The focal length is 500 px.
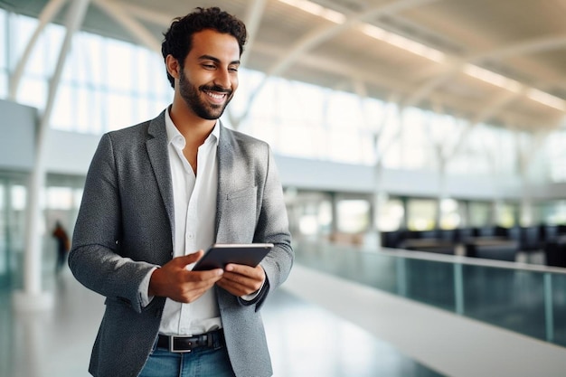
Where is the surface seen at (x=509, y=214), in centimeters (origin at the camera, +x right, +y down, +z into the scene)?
(2113, 245, 4688)

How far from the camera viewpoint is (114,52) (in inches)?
773

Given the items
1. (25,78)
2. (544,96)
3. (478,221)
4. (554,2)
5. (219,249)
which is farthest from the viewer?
(478,221)

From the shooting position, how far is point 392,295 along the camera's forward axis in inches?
451

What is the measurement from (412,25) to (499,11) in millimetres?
4004

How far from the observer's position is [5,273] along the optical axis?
12.7m

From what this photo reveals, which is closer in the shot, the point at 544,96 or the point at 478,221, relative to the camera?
the point at 544,96

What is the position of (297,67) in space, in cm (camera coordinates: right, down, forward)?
(83, -721, 2992)

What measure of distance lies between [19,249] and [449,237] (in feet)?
54.2

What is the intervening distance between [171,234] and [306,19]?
2262cm

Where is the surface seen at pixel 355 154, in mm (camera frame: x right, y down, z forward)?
(4978, -2350, 34375)

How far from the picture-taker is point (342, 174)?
104 ft

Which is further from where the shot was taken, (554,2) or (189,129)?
(554,2)

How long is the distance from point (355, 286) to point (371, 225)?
21230 millimetres

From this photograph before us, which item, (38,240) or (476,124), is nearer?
(38,240)

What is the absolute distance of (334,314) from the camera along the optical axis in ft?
37.0

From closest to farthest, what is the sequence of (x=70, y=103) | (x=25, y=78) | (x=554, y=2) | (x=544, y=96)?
(x=25, y=78) < (x=70, y=103) < (x=554, y=2) < (x=544, y=96)

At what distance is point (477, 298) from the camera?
8406 mm

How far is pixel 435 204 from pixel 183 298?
41.2 metres

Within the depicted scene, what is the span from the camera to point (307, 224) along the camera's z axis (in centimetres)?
3281

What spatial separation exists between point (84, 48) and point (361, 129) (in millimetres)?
22276

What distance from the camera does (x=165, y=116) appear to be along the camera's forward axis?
85.8 inches

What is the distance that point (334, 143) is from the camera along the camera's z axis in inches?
1319
